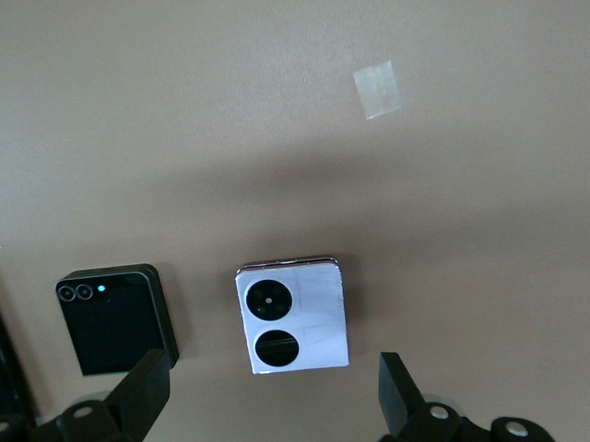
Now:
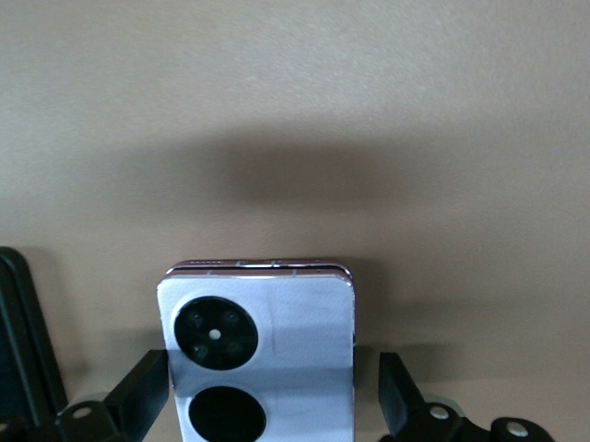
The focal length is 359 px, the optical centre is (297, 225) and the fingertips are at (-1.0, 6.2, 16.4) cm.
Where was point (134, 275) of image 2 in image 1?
[218, 273]
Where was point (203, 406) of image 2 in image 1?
[263, 343]
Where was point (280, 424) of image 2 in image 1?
[306, 350]
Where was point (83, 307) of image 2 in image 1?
[189, 295]
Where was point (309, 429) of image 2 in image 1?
[323, 351]
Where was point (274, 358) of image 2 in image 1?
[301, 311]
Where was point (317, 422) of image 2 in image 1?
[327, 347]
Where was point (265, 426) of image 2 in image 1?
[298, 352]
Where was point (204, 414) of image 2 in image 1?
[263, 348]
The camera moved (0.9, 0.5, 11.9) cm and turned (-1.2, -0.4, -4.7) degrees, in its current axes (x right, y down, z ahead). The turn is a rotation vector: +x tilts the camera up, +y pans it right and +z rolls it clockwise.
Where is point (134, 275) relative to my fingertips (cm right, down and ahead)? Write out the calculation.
In image 1: (218, 273)
Lens distortion: small
Corrected for the turn = (218, 273) rotated by (1.2, 0.4, 4.7) degrees = (217, 259)
Parallax in x = 217 - 134 = 83 px
Pixels from centre = 217 - 297 = -80 px
Depth = (focal length * move right - pixels from centre * move ahead) / parallax = (359 * 0.9 - (-80) * 11.9) / 83 = (323.1 - (-952)) / 83 = 1275.1 / 83 = 15.4 cm
Right of the camera = (x - centre x) * depth / focal length = (134 - 297) * 15.4 / 359 = -7.0 cm
Down from the camera = (y - centre y) * depth / focal length = (275 - 225) * 15.4 / 359 = 2.1 cm
Offset = (right, down, depth) - fingertips = (-7.0, 2.1, 15.4) - (-1.0, 6.2, 16.4) = (-6.0, -4.1, -1.0) cm
Between the fingers? no
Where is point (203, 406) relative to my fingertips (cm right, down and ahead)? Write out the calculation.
In image 1: (263, 343)
Lens distortion: small
Corrected for the turn = (263, 343) rotated by (1.2, 0.4, 4.7) degrees = (257, 332)
Parallax in y = 332 - 406 = -74 px
Pixels from centre = 332 - 225 = 107 px
Depth = (focal length * move down - pixels from centre * move ahead) / parallax = (359 * 0.5 - 107 * 11.9) / (-74) = (179.5 - 1273.3) / (-74) = -1093.8 / (-74) = 14.8 cm
Right of the camera = (x - centre x) * depth / focal length = (203 - 297) * 14.8 / 359 = -3.9 cm
Down from the camera = (y - centre y) * depth / focal length = (406 - 225) * 14.8 / 359 = 7.5 cm
Offset = (right, down, depth) - fingertips = (-3.9, 7.5, 14.8) - (-1.0, 6.2, 16.4) = (-2.9, 1.3, -1.6) cm
Between the fingers? maybe
